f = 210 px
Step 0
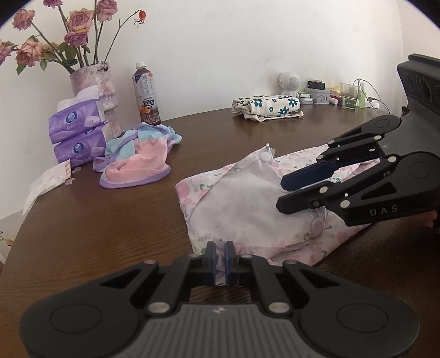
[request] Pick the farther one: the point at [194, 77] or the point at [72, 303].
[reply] The point at [194, 77]
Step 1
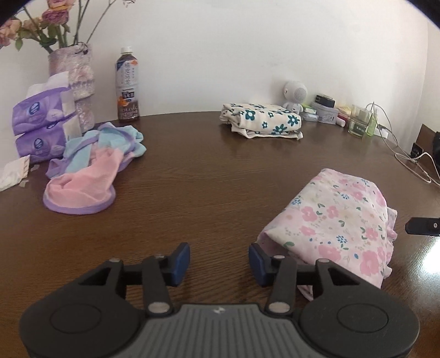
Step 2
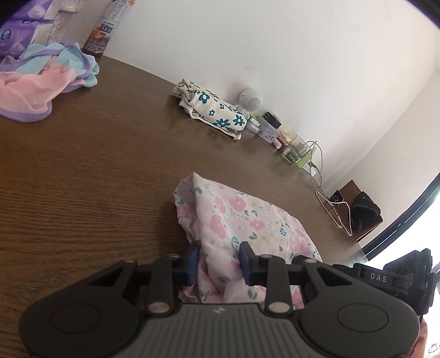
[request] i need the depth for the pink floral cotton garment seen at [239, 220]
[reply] 6.9 inches
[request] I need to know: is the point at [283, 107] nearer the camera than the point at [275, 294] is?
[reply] No
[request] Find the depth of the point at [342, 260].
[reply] 17.4 inches
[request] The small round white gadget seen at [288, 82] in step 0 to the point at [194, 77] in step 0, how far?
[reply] 13.7 inches
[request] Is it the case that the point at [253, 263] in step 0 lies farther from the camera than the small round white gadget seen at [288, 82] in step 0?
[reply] No
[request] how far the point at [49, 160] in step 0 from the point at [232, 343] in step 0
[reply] 32.0 inches
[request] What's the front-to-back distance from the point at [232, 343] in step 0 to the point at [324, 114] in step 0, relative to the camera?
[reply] 20.6 inches
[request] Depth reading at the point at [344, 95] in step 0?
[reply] 25.4 inches
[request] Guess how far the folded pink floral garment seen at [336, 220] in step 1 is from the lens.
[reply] 6.5 inches
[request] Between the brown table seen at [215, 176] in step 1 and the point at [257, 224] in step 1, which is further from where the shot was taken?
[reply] The brown table seen at [215, 176] in step 1
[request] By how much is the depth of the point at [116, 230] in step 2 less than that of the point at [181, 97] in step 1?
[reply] 16.1 inches
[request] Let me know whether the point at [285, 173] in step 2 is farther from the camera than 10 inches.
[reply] Yes
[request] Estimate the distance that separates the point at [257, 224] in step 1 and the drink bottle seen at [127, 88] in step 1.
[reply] 18.2 inches
